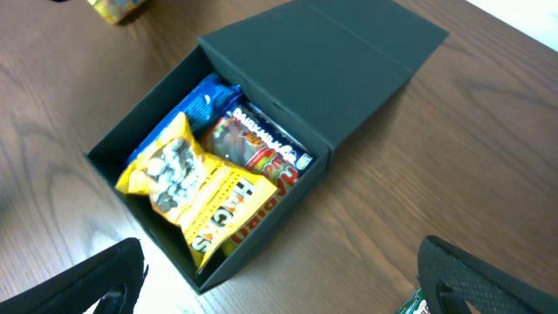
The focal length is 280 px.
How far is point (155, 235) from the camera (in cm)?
27.6
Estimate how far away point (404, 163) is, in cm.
33.4
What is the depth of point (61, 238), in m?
0.371
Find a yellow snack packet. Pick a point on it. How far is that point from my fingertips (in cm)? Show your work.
Where the fingertips would meet: at (275, 259), depth ≈ 9.5 cm
Yellow snack packet: at (207, 195), depth ≈ 29.5 cm
Ahead = object depth - fingertip depth = 29.5 - 9.5 = 20.0 cm
Right of the fingertips ≈ -7.1 cm
Down from the fingertips ≈ 0.7 cm
Distance = √(ahead² + right² + down²) = √(20.0² + (-7.1)² + 0.7²) = 21.2 cm
